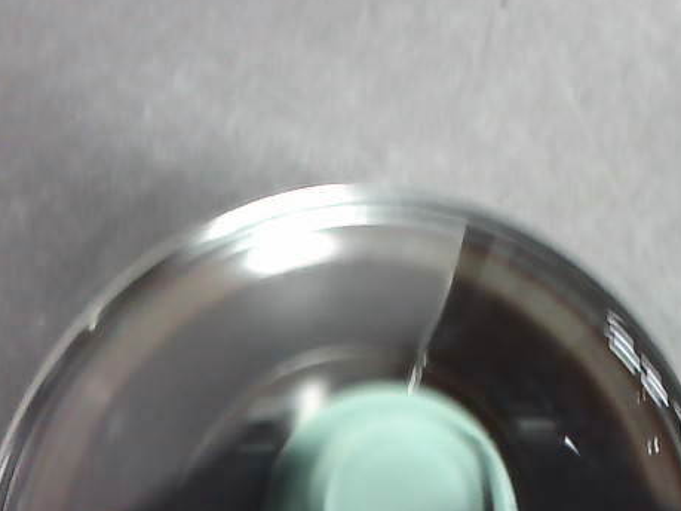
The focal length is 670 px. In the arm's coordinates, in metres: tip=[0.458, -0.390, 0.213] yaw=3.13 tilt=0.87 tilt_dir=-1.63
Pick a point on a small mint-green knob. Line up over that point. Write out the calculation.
Small mint-green knob: pixel (398, 502)
Where the gripper would land: (406, 428)
Gap right in the image ~ -0.002 m
Gap up in the image ~ -0.014 m
Image right, in the arm's axes = (cos(yaw), sin(yaw)) = (cos(3.13), sin(3.13)) = (-1.000, 0.012)
Image up, in the arm's axes = (-sin(yaw), cos(yaw)) = (-0.012, -1.000)
Move = gap right * image right + gap up * image up = -0.002 * (-1.000, 0.012) + (-0.014) * (-0.012, -1.000) = (0.002, 0.014) m
Goal = tip + move = (0.458, -0.390) + (0.002, 0.014) = (0.460, -0.376) m
Distance to move = sqrt(0.002**2 + 0.014**2) = 0.014 m
Lined up to begin with (within 0.02 m)? 0.014 < 0.02, so yes
